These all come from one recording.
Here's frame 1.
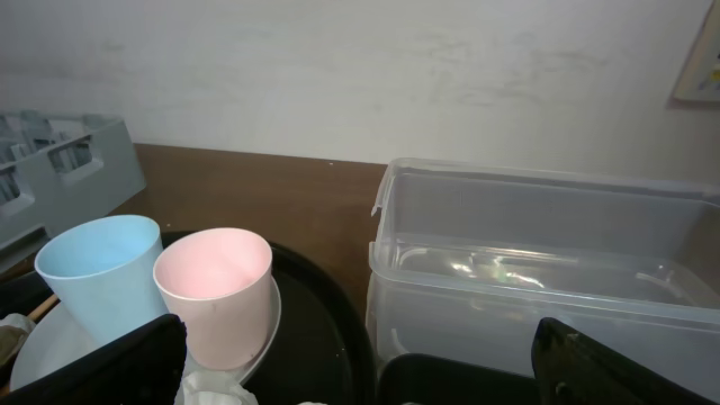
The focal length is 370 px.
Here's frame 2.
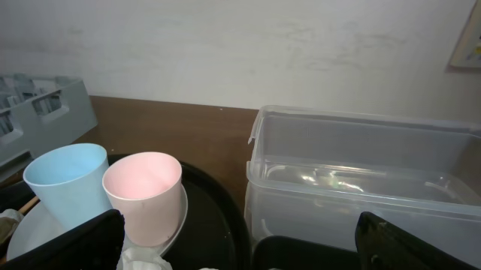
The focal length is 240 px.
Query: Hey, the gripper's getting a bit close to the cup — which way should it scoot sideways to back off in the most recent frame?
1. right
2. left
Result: 1
